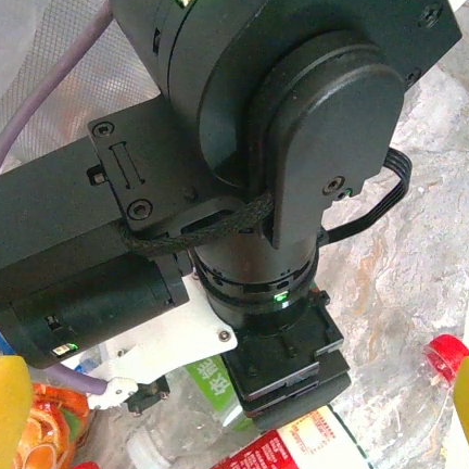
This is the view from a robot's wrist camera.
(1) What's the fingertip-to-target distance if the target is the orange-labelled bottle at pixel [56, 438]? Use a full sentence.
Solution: The straight-line distance between the gripper tips and the orange-labelled bottle at pixel [56, 438] is 26.3 centimeters.
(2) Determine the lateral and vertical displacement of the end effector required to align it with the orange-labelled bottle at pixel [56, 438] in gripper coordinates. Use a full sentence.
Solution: The in-plane displacement from the gripper axis to the orange-labelled bottle at pixel [56, 438] amounts to 12.7 centimeters to the left and 19.1 centimeters down.
